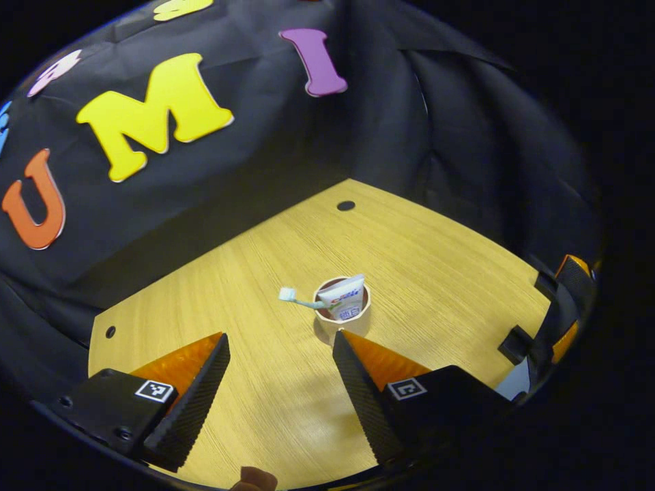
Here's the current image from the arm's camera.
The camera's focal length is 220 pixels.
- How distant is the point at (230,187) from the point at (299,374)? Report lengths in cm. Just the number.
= 39.6
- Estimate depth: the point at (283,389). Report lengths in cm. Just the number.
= 23.6
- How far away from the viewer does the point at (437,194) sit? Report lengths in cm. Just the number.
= 49.3
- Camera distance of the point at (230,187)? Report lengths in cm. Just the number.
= 39.1
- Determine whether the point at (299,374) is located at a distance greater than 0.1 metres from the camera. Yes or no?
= yes
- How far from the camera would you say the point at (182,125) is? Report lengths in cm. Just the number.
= 27.5
